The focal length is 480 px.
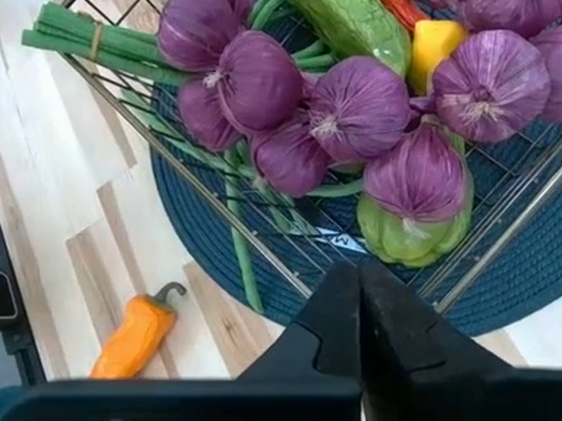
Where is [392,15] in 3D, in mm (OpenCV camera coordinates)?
(75, -131, 314)

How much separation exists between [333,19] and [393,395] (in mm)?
268

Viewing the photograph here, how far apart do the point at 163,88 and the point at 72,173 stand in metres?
0.114

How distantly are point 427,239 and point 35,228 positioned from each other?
1.122 ft

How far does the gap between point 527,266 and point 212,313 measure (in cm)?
21.9

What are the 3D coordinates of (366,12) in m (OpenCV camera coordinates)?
(0.052, -0.120, 0.284)

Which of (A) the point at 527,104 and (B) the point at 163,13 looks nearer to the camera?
(A) the point at 527,104

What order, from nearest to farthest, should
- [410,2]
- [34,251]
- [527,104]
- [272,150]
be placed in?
[527,104] → [272,150] → [410,2] → [34,251]

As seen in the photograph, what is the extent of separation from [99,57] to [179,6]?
2.47 inches

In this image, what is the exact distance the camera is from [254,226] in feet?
1.150

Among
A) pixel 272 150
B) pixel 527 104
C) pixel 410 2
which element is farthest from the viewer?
pixel 410 2

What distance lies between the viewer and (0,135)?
0.465m

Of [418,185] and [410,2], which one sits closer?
[418,185]

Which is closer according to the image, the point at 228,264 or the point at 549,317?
the point at 549,317

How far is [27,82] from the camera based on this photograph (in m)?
0.470

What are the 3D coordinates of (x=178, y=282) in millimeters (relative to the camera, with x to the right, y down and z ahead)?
(-78, 55, 371)

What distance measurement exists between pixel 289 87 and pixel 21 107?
0.343 m

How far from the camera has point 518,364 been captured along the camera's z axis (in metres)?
0.286

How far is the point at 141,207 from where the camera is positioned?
15.62 inches

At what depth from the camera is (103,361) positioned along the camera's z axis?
34.7 cm

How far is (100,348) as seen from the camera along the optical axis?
14.96 inches

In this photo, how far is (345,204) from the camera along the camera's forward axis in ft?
1.100

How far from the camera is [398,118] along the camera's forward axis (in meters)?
0.213
